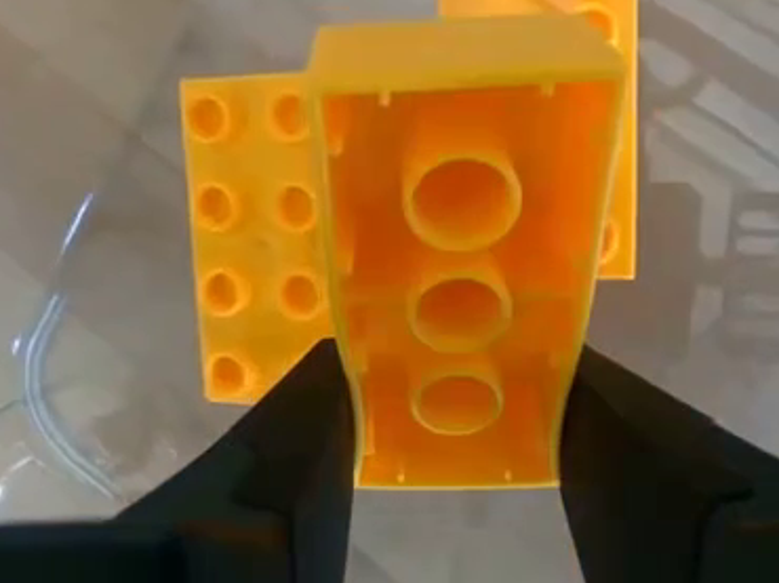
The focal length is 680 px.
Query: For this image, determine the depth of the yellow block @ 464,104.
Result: 7.5 cm.
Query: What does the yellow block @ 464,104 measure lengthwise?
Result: 6.3 cm.
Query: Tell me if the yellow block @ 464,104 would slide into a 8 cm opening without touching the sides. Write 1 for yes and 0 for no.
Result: 1
